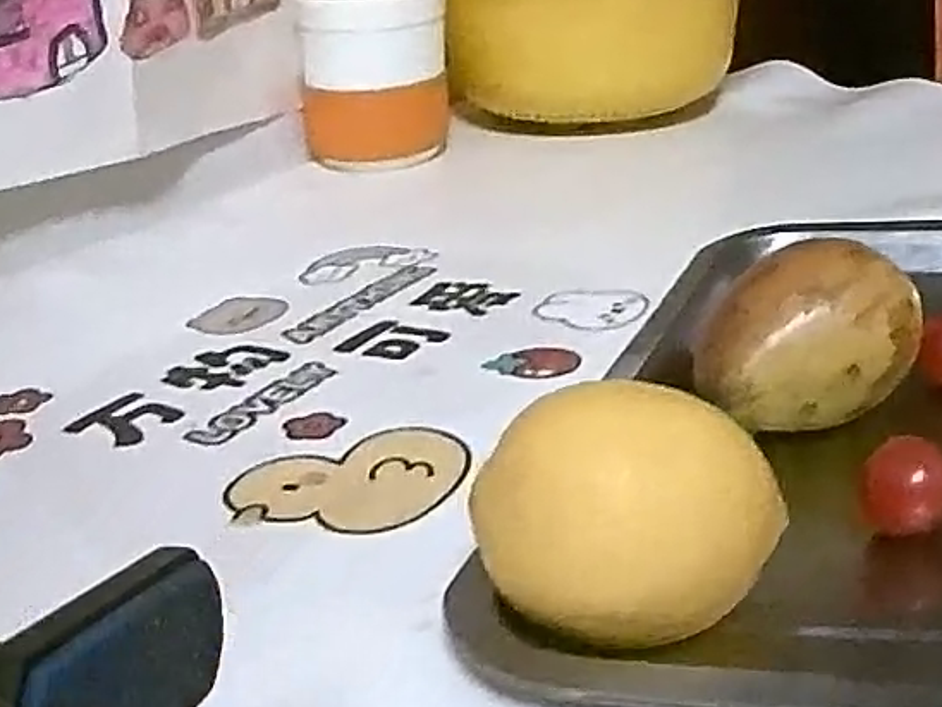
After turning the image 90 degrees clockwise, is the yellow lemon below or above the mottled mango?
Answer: Above.
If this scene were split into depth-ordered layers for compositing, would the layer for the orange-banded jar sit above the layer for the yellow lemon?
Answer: No.
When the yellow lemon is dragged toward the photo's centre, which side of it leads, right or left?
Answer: Left.
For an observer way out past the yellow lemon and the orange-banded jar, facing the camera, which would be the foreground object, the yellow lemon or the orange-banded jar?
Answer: The orange-banded jar.
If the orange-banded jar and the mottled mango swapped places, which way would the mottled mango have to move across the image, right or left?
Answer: Left.
